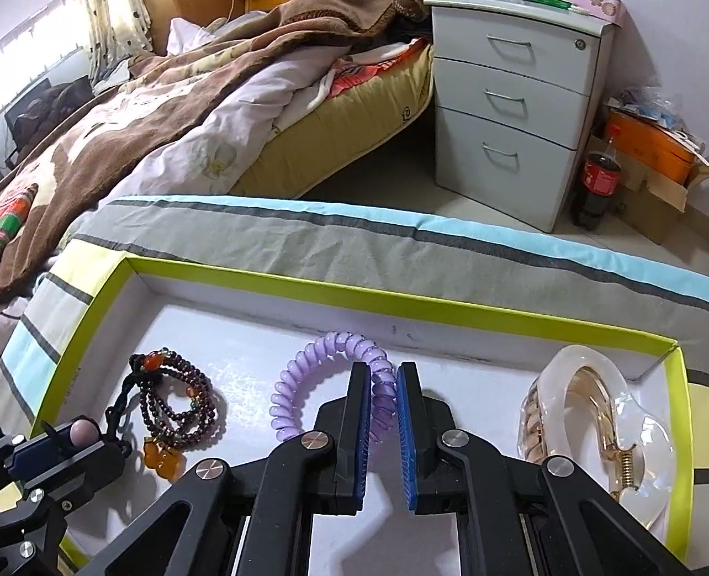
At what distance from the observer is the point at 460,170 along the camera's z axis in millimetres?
889

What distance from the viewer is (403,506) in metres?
0.104

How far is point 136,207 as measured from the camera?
265 millimetres

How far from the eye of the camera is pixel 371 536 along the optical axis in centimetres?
9.8

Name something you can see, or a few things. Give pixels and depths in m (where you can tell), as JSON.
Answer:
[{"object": "cola bottle", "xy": [596, 183], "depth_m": 0.681}, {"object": "dark red bead bracelet", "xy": [179, 404]}, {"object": "brown blanket", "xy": [162, 100], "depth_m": 0.708}, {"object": "purple spiral hair tie", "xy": [300, 387]}]

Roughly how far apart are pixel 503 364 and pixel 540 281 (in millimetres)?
53

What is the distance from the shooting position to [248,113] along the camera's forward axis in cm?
49.8

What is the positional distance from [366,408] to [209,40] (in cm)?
166.3

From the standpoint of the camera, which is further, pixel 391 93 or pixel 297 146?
pixel 391 93

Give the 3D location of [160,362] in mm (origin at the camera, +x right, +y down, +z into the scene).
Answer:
(-90, 34, 136)

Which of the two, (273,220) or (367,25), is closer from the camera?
(273,220)

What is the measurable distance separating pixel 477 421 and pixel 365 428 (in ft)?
0.184

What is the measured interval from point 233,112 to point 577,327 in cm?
56.5

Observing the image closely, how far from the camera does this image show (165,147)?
18.32 inches

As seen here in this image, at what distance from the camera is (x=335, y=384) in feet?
0.450

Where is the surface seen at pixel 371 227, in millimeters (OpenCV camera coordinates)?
(9, -35, 191)

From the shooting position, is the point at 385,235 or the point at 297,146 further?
the point at 297,146

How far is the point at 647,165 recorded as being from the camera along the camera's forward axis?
2.030 feet
